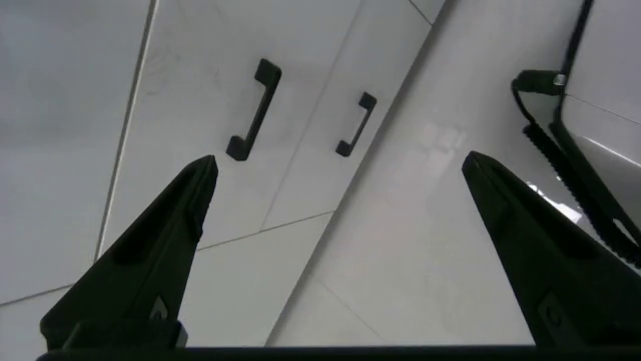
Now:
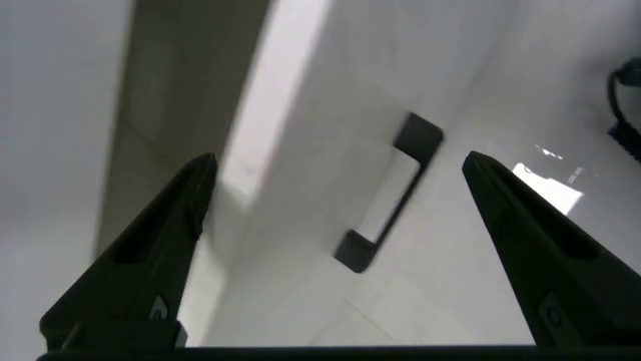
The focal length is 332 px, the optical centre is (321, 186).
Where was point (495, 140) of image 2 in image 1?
[450, 141]
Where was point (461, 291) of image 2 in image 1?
[421, 274]
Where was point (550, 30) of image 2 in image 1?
[493, 50]
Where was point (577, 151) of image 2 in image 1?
[514, 151]
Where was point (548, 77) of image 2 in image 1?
[491, 88]
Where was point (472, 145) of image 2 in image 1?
[431, 145]
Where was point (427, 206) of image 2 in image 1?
[394, 197]
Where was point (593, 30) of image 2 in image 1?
[524, 51]
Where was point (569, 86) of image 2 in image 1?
[507, 96]
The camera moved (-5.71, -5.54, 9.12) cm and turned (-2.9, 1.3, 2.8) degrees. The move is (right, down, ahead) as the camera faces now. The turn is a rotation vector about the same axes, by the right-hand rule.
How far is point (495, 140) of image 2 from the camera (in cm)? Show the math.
In image 1: (450, 141)
Lens distortion: small
With the camera's turn undone = (450, 141) rotated by (2.9, -1.3, -2.8) degrees = (440, 118)
Disparity in x = 440 - 495 = -55 px
Pixels from centre = 440 - 321 = 119 px
Depth = (focal length · move right - pixels from centre · move ahead) / disparity = (332 · (-5.71) - 119 · 9.12) / (-55) = (-1895.72 - 1085.28) / (-55) = -2981 / (-55) = 54.2 cm
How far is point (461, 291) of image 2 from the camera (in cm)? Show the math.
In image 1: (421, 274)
Lens distortion: small
With the camera's turn undone = (421, 274) rotated by (2.9, -1.3, -2.8) degrees = (415, 251)
Disparity in x = 415 - 461 = -46 px
Pixels from centre = 415 - 321 = 94 px
Depth = (focal length · move right - pixels from centre · move ahead) / disparity = (332 · (-5.71) - 94 · 9.12) / (-46) = (-1895.72 - 857.28) / (-46) = -2753 / (-46) = 59.8 cm
